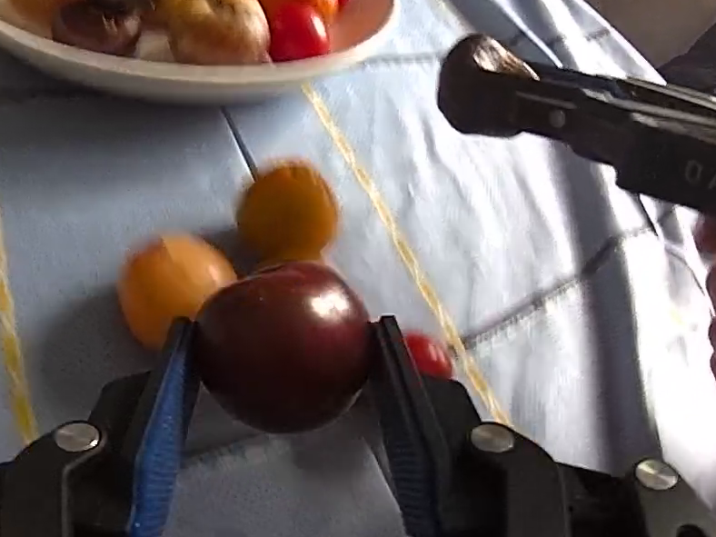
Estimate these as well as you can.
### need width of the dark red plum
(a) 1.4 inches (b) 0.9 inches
(a)

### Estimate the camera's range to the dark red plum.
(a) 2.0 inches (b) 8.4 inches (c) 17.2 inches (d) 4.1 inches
(d)

